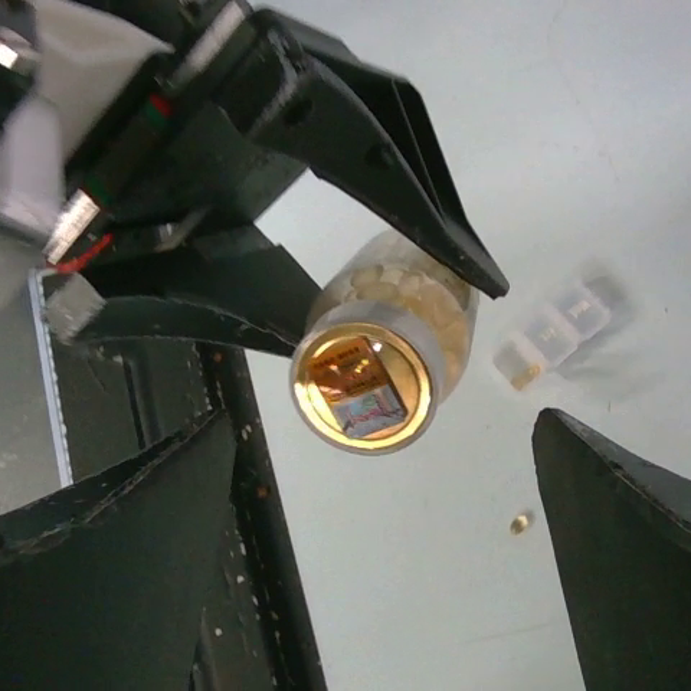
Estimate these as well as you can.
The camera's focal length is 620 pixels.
- gap fingertips the bottle seen at column 382, row 353: 2 centimetres.
